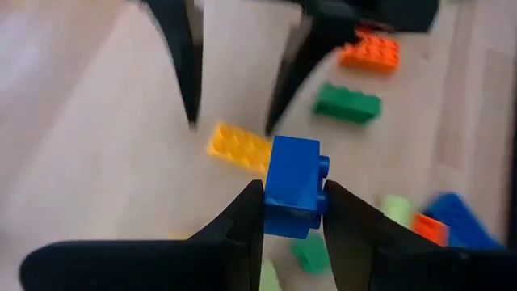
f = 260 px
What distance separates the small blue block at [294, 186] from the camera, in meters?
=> 0.098 m
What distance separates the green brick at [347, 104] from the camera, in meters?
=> 0.256 m
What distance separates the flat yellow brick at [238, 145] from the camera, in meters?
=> 0.243 m
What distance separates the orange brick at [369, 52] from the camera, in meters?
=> 0.289 m
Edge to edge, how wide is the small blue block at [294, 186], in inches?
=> 0.8 in
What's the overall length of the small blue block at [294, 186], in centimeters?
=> 4.1 cm
